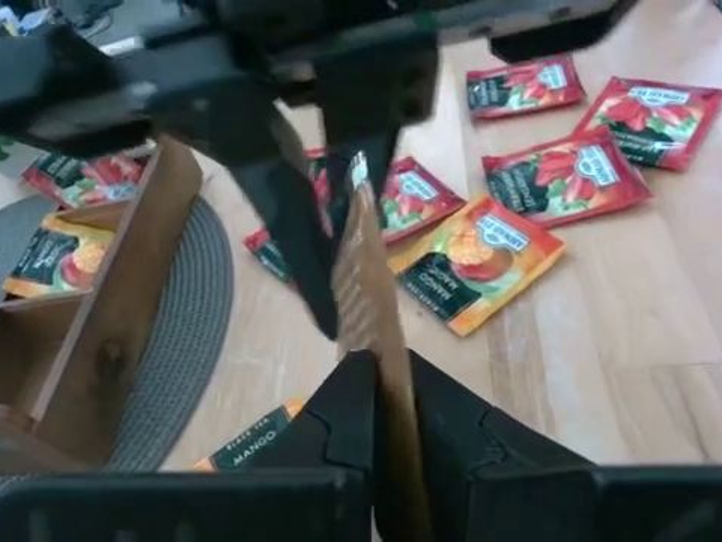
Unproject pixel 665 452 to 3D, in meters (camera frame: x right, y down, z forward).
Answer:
(0.115, 0.068, 0.189)

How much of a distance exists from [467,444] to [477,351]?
0.175 meters

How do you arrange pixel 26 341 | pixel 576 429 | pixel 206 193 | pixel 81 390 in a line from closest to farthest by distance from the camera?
pixel 576 429
pixel 81 390
pixel 26 341
pixel 206 193

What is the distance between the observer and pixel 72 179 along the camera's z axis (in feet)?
1.094

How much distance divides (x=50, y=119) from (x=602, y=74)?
34.8 centimetres

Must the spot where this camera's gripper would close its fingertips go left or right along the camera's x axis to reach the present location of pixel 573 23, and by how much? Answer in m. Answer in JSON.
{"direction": "right", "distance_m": 0.062}

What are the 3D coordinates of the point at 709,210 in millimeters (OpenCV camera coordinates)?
(175, -31, 255)

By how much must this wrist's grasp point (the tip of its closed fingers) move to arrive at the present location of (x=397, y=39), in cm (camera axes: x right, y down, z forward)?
(0.6, -7.6, 0.9)

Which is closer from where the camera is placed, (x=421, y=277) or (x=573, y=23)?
(x=573, y=23)

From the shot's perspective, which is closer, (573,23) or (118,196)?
(573,23)

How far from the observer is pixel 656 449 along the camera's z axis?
7.47 inches

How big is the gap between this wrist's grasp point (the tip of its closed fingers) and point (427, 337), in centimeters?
14.0

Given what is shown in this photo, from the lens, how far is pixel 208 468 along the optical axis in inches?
8.88

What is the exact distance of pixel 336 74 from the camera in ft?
0.396

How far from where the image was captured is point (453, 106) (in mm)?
369

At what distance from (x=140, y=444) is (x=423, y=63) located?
227mm

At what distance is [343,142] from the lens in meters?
0.130

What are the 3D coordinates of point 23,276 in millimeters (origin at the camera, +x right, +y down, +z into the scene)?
(-209, 3, 286)

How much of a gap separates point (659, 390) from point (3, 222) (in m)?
0.520

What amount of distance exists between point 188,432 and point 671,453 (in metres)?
0.213

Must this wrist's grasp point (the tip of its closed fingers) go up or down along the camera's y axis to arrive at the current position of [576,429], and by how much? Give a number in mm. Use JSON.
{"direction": "down", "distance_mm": 44}

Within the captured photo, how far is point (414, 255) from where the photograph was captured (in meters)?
0.280

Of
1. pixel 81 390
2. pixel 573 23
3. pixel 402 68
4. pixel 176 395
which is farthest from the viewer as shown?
pixel 176 395

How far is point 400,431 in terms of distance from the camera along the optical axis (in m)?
0.085

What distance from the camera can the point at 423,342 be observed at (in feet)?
0.805

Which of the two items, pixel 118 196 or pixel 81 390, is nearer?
pixel 81 390

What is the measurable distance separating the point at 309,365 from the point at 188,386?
0.226ft
